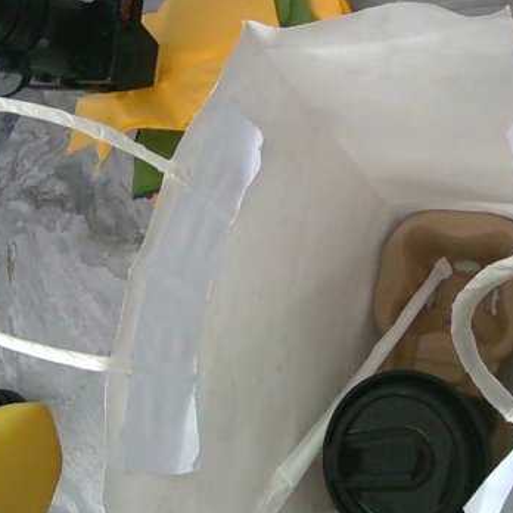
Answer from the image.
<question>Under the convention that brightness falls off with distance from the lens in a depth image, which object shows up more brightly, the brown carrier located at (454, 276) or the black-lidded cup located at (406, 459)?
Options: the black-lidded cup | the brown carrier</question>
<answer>the black-lidded cup</answer>
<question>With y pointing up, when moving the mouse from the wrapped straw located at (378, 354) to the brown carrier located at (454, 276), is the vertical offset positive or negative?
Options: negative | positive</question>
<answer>positive</answer>
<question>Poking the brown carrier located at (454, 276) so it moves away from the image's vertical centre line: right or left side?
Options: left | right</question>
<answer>left</answer>
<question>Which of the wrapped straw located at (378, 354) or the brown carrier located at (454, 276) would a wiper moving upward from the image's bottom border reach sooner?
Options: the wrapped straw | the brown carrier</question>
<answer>the wrapped straw</answer>
